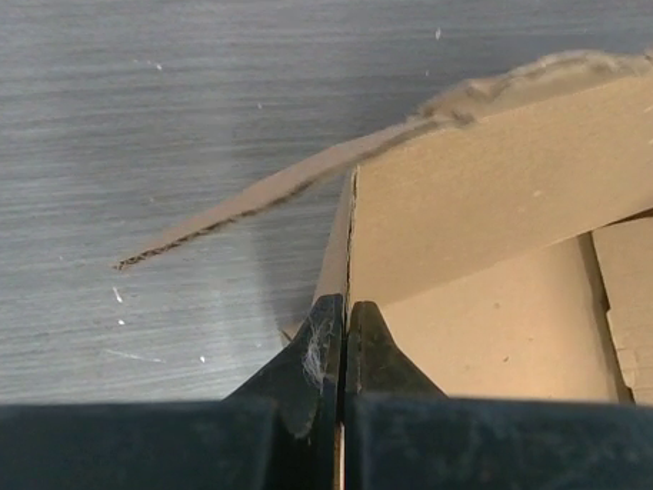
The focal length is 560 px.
<question>What's the range from the camera to the point at (x=587, y=393)? Tell me briefly.</question>
<answer>From the lens, the point at (x=587, y=393) is about 39.7cm away.</answer>
<question>Give me the range from the camera to the point at (x=647, y=266). Use a full sentence.</question>
<answer>The estimated depth of the point at (x=647, y=266) from the camera is 37.1cm.</answer>
<question>Estimate the distance from the camera to the point at (x=245, y=356). Tell me briefly.</question>
<answer>The point at (x=245, y=356) is at a depth of 36.7cm.</answer>
<question>how far is the point at (x=309, y=273) from the point at (x=305, y=89) in real life
Use a full sentence.</question>
<answer>The distance from the point at (x=305, y=89) to the point at (x=309, y=273) is 12.1cm.</answer>
<question>The point at (x=236, y=382) and the point at (x=245, y=356): distance? Use a full sentence.</question>
<answer>The point at (x=236, y=382) and the point at (x=245, y=356) sit about 1.8cm from each other.</answer>
<question>How far is the point at (x=567, y=286) from where the picture was taken? Use a full sentence.</question>
<answer>Relative to the camera, the point at (x=567, y=286) sits at a depth of 39.2cm.</answer>
